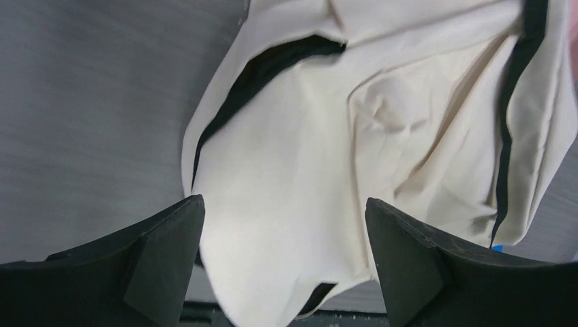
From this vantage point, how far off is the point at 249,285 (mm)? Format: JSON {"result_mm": 262}
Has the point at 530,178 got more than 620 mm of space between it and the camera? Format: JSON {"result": false}
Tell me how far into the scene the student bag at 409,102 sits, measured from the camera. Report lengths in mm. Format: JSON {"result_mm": 261}
